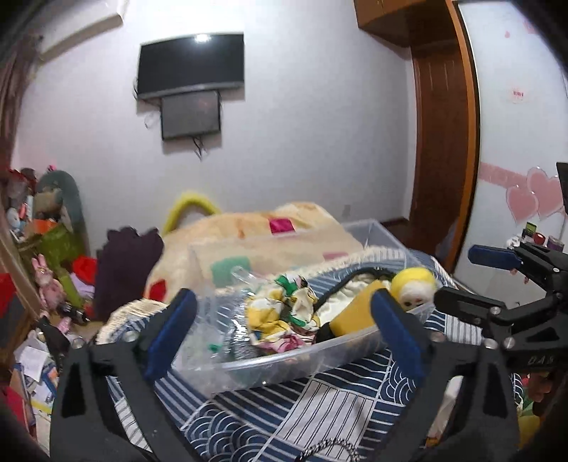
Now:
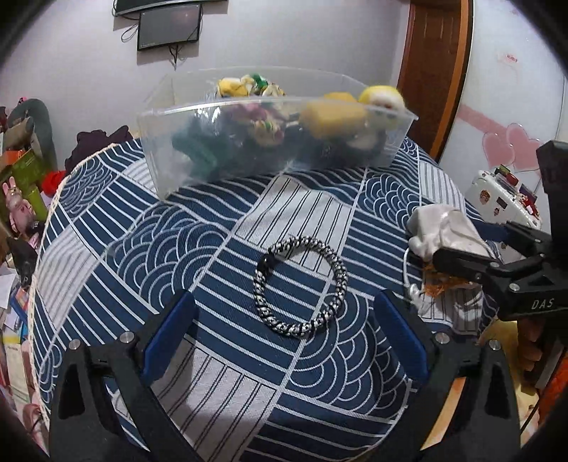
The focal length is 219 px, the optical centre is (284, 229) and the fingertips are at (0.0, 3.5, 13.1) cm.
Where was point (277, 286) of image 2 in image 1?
out of view
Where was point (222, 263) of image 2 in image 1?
[268, 456]
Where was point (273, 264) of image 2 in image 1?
[305, 457]
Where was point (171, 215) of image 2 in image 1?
[221, 418]
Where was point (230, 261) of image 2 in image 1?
[273, 454]
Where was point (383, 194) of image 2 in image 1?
[405, 374]
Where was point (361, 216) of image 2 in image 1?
[382, 406]
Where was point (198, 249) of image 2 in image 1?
[248, 446]
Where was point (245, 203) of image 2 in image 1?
[283, 409]
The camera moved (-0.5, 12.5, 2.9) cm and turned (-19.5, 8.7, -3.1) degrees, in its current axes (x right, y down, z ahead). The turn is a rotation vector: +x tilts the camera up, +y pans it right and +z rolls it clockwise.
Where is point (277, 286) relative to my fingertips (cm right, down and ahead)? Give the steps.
Same point in image 1: out of view, so can't triangulate
Estimated depth ≈ 12.9 cm
Right of the camera = (x − centre x) × depth / focal length = (277 − 284) × 12.9 / 219 = -0.4 cm
Down from the camera = (y − centre y) × depth / focal length = (286 − 229) × 12.9 / 219 = 3.4 cm
Offset = (right, down, depth) − fingertips = (-0.4, 3.4, 12.9) − (0.0, 3.5, 13.1) = (-0.4, -0.1, -0.2) cm
Between the fingers? yes
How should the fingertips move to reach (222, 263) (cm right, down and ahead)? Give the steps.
Same point in image 1: (268, 456)
Lens distortion: too large to triangulate
Estimated depth ≈ 13.3 cm
Right of the camera ≈ -3.9 cm
Down from the camera ≈ 2.2 cm
Offset = (right, down, depth) − fingertips = (-3.9, 2.2, 13.3) − (0.0, 3.5, 13.1) = (-3.9, -1.3, 0.2) cm
Between the fingers? maybe
